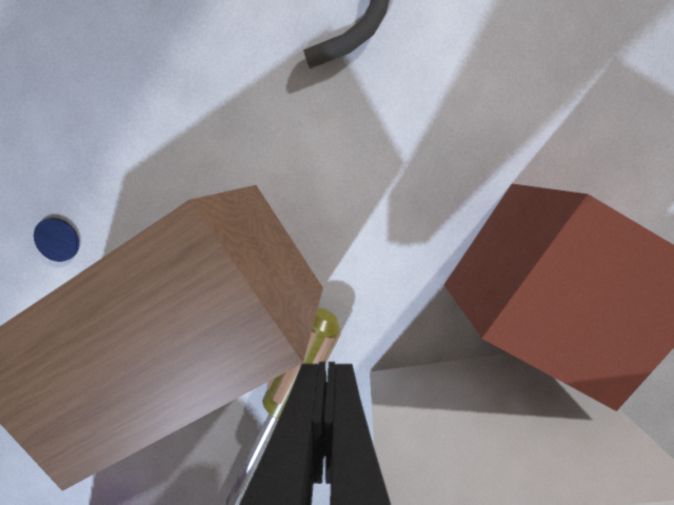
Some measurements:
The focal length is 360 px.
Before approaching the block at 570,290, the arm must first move 2.6 inches to the right and 1.2 inches up.
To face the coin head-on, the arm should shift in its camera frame up.
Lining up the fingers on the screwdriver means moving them 0.8 inches to the left and 1.0 inches down.
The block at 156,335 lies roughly 1.9 inches from the fingertips.
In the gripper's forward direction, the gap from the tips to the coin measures 2.0 inches.
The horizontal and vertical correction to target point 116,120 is 3.2 inches to the left and 3.1 inches up.
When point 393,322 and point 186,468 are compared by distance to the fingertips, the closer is point 393,322.
